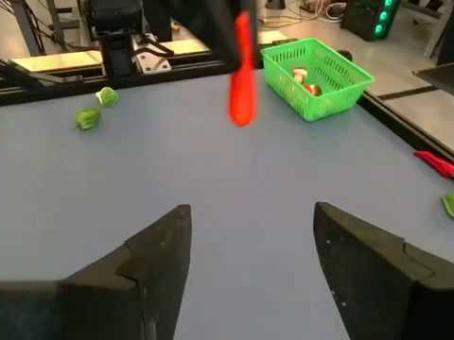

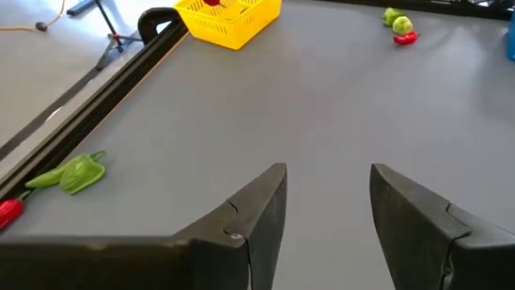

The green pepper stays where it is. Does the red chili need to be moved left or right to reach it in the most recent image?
left
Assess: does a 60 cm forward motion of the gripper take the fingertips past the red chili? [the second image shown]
yes
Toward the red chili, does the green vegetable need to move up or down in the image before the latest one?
down
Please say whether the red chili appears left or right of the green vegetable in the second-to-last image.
right
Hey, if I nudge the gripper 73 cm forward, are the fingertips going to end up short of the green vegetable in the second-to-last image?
no
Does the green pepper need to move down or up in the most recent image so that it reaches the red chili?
up
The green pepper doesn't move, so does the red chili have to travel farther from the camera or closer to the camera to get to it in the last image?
closer
